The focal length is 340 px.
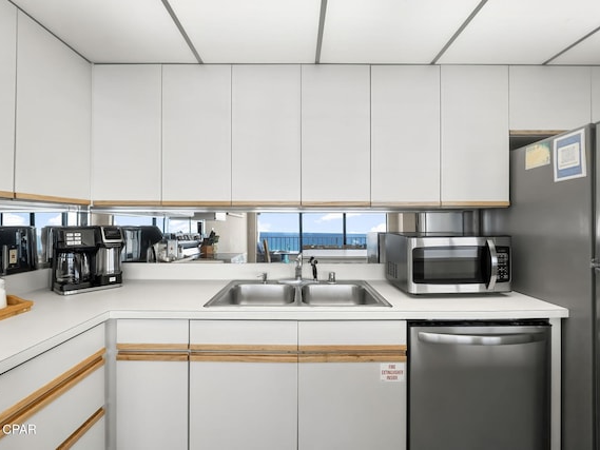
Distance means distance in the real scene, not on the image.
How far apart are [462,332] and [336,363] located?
0.62m

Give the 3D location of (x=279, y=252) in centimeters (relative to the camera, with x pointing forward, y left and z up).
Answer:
(237, 14, -19)

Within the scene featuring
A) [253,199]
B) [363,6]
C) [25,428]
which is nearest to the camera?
[25,428]

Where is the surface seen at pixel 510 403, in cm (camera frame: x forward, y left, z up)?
(164, -100, -85)

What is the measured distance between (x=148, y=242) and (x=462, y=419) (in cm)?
211

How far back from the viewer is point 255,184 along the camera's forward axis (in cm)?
208

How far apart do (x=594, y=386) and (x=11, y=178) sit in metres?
2.74

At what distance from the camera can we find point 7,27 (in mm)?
1505

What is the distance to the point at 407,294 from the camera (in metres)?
1.97

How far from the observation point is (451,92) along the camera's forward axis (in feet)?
6.86

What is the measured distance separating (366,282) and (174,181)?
1.37 metres

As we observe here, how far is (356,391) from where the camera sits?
163 centimetres

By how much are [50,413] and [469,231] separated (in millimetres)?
2522

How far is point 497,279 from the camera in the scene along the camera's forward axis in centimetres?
187

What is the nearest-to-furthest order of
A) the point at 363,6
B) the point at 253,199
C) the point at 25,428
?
the point at 25,428
the point at 363,6
the point at 253,199

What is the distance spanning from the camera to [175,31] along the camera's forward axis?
1.76 meters

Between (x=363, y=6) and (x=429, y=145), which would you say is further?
(x=429, y=145)

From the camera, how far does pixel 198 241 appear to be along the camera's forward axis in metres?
2.37

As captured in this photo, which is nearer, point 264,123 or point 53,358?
point 53,358

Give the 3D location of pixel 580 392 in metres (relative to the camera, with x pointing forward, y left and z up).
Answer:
(1.57, -1.27, -0.76)

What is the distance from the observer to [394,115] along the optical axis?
6.85 ft

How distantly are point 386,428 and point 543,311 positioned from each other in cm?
93
